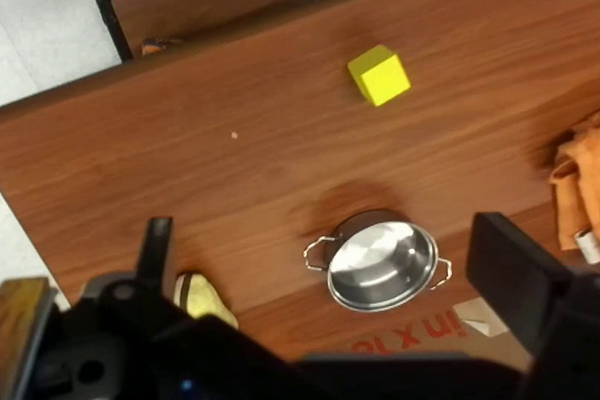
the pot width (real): 4.0 inches
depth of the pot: 19.8 inches
